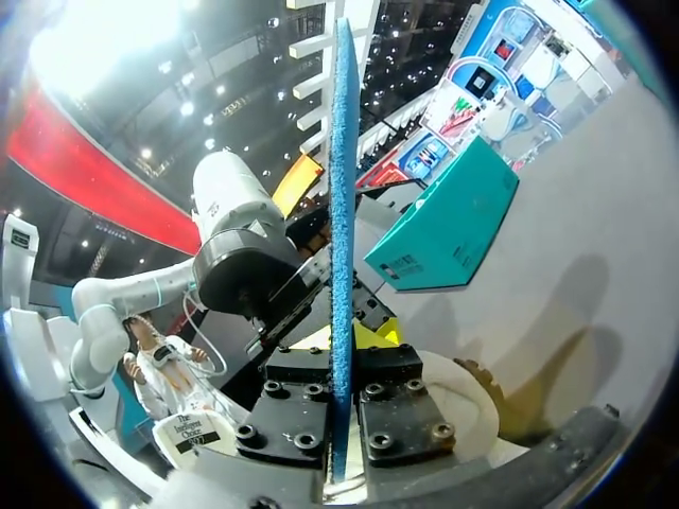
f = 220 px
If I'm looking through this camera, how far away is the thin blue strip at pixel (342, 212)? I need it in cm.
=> 7.0
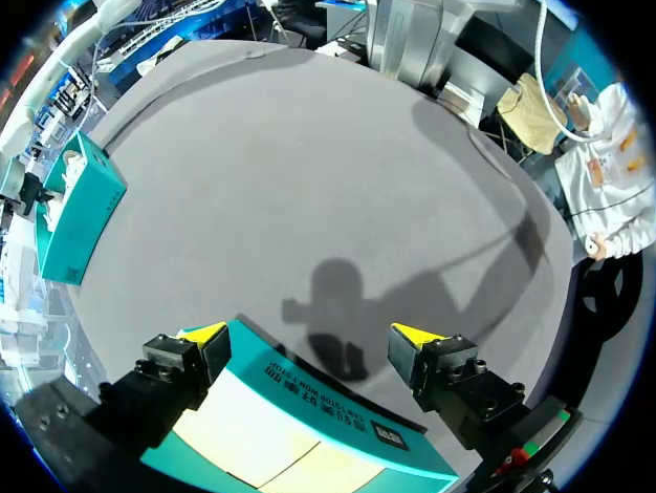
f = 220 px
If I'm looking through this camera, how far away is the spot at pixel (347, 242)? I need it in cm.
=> 32.3
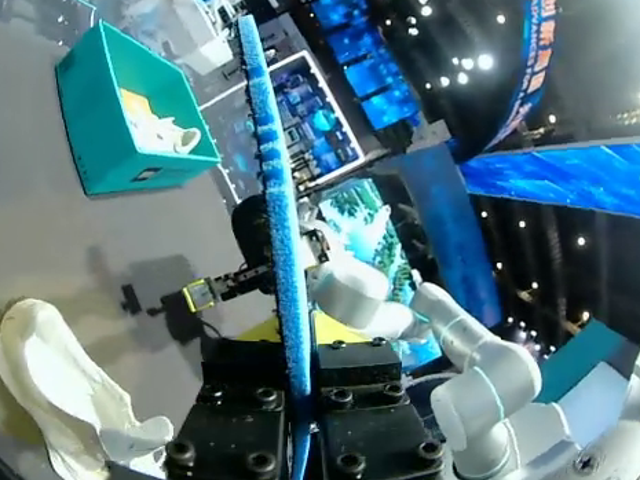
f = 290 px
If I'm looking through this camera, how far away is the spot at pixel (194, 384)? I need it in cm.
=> 44.4
